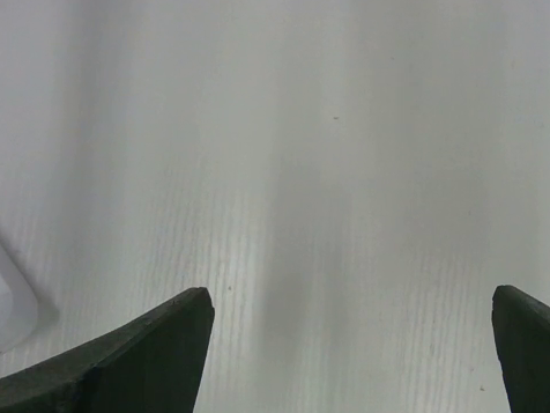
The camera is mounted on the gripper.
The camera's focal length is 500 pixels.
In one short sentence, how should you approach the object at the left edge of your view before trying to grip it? Move left first to bring the whole object into view, then line up your fingers before closing them.
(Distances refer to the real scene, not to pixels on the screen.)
So how far is point <384, 30> from point <465, 28>? About 47 mm
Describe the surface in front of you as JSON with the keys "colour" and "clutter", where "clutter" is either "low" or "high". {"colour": "light grey", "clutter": "low"}
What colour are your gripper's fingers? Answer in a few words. Black or very dark
